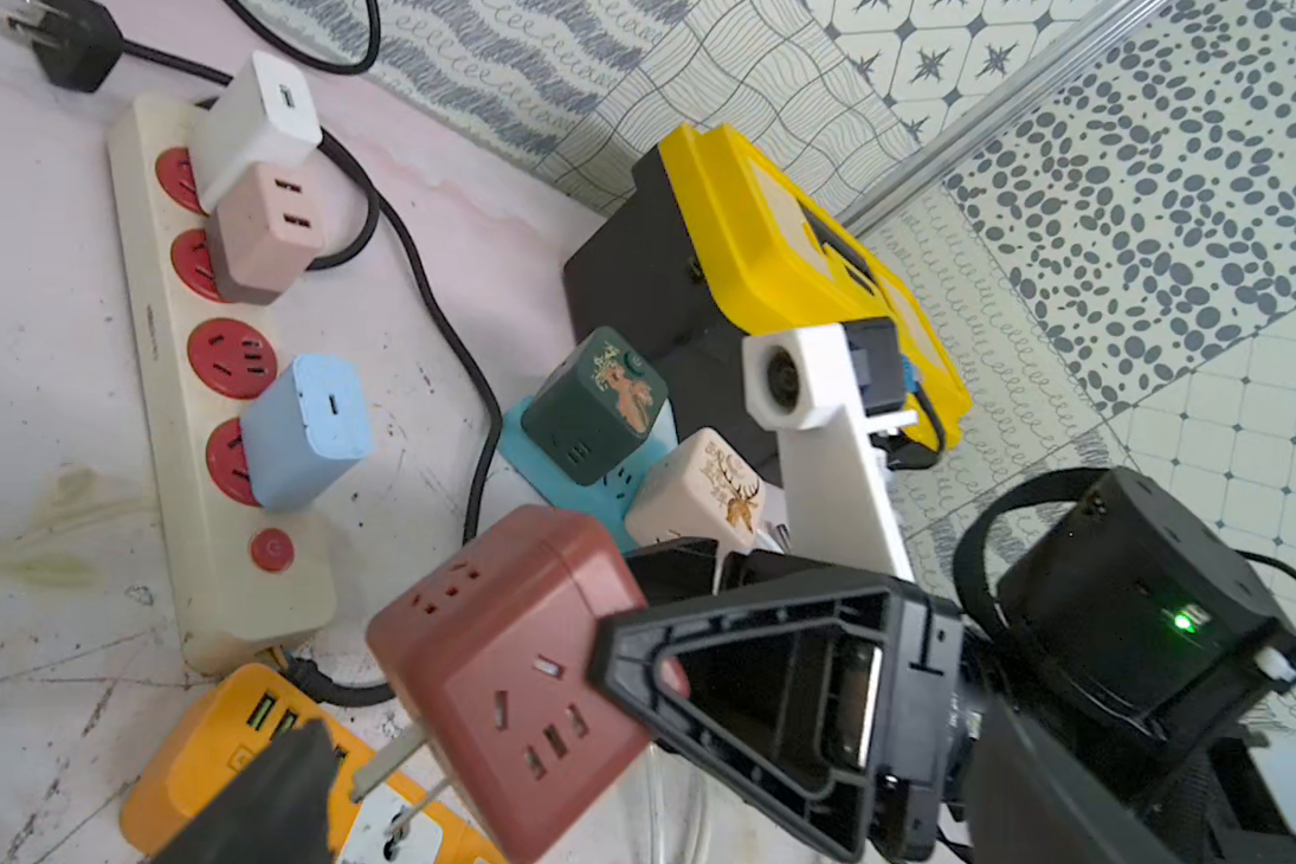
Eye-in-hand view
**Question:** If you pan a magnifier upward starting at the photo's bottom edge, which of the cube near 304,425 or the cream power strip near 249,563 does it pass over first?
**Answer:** the cream power strip

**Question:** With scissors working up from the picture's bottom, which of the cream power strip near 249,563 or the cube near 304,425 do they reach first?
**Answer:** the cream power strip

